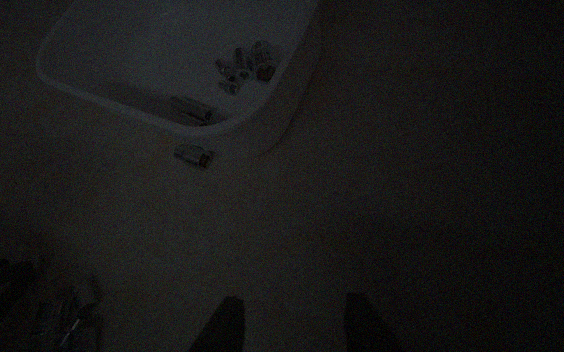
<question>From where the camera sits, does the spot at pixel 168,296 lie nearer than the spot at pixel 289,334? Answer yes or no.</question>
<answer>no</answer>
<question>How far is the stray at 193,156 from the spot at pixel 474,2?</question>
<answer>Best guess: 27.5 cm.</answer>
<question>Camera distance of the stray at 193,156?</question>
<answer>Estimated at 22.2 cm.</answer>
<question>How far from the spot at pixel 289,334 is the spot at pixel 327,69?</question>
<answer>That's roughly 20.0 cm.</answer>
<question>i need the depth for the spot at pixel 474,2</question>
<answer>The camera is 22.2 cm from the spot at pixel 474,2.</answer>
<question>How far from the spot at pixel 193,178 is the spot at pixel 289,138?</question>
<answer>My estimate is 9.0 cm.</answer>
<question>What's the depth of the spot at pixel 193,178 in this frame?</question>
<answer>Around 23.3 cm.</answer>
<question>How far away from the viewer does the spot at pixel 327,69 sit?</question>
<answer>About 23.6 cm.</answer>
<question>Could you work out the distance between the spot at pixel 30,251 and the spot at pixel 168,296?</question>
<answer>Straight line: 15.6 cm.</answer>
